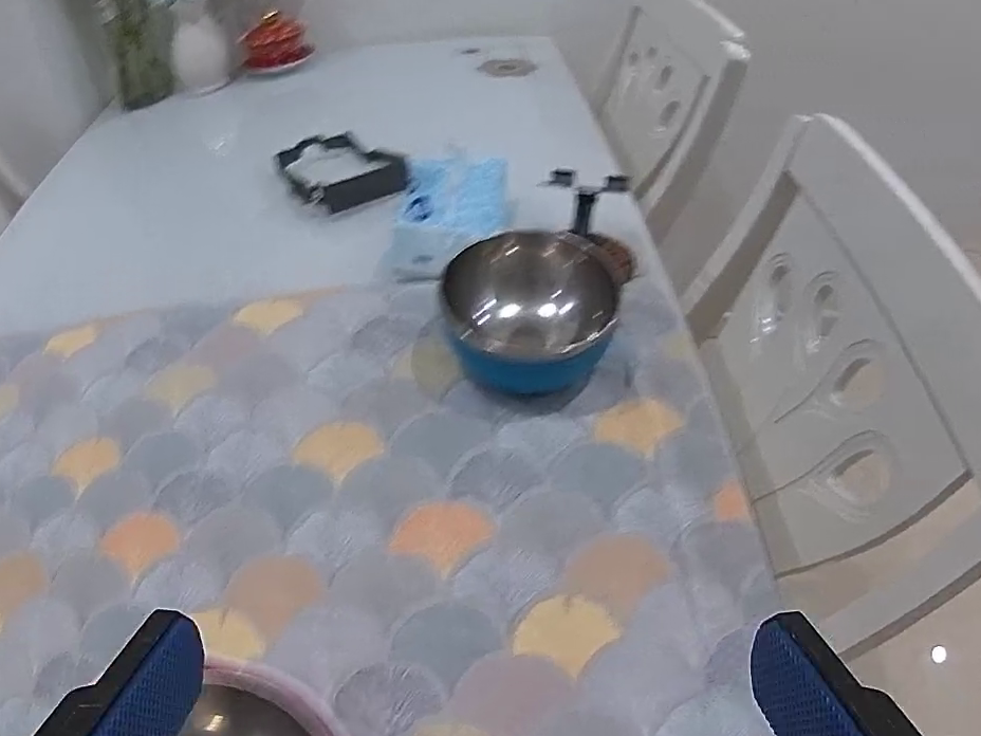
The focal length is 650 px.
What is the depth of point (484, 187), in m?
0.519
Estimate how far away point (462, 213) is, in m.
0.501
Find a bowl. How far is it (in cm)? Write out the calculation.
Pixel: (525, 300)
Edge pixels: (442, 313), (617, 313)
Span in pixels = 617 - 442 = 175 px
Actual span ≈ 11.2 cm
Distance = focal length × actual span / span in pixels = 650 × 11.2 / 175 = 41.6 cm
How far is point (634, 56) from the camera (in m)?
0.784
